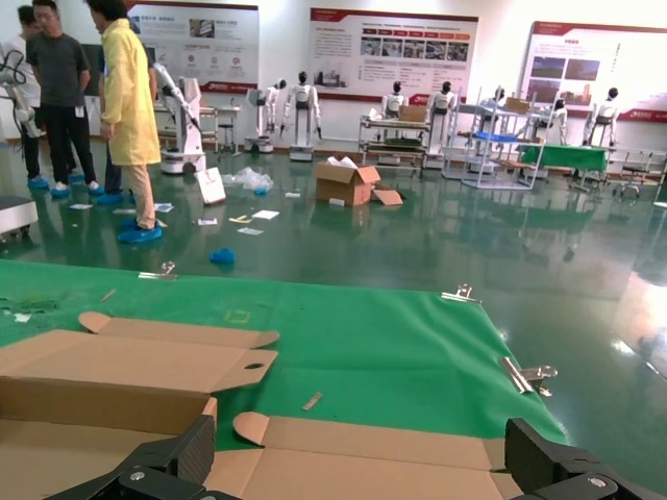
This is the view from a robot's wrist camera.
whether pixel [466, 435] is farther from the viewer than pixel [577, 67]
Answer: No
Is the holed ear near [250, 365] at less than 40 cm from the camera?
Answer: No
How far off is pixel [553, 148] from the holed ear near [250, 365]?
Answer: 558 cm
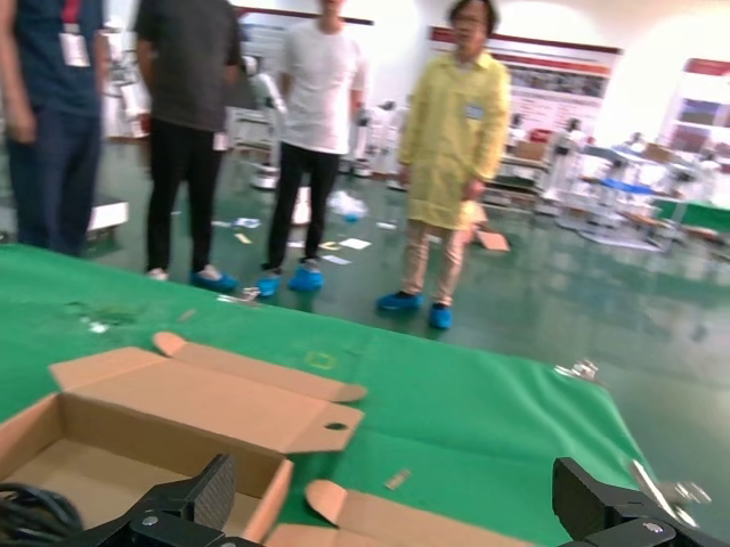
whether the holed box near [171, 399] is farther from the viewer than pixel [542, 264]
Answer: No
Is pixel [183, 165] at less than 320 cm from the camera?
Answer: Yes
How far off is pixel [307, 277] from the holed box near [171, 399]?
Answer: 227 cm
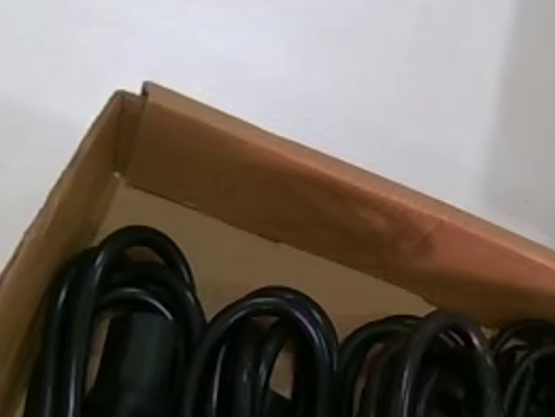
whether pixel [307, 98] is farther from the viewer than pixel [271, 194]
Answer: Yes
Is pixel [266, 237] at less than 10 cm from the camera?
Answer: No
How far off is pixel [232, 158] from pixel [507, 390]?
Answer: 12 cm
